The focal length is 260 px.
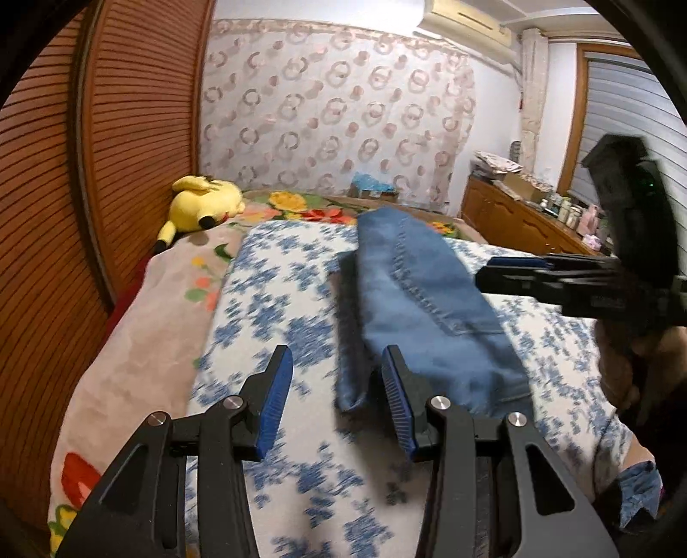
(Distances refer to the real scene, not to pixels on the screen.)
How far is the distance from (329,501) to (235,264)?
28.1cm

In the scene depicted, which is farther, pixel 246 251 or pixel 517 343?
pixel 246 251

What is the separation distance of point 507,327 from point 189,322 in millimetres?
584

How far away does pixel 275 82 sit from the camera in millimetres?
1454

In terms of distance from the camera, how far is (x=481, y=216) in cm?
185.1

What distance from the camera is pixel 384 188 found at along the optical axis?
1890 millimetres

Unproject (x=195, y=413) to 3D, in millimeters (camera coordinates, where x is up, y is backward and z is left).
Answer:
(-91, -161, 104)

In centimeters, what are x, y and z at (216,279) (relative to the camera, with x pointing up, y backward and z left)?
(2.6, -61.5, 29.8)

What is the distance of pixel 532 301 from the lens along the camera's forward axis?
0.346 m

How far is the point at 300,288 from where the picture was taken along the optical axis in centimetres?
30.0

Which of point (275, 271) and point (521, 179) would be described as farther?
point (521, 179)

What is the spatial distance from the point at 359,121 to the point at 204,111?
1190mm

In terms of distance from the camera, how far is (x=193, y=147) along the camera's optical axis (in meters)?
0.902

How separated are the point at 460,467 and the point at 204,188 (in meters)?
0.994

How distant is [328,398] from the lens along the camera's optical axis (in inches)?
7.61

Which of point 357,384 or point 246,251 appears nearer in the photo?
point 357,384

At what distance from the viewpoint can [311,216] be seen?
1.130 m

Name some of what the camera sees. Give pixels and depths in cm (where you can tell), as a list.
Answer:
- bed (275, 301): 27.5 cm
- pants (423, 296)
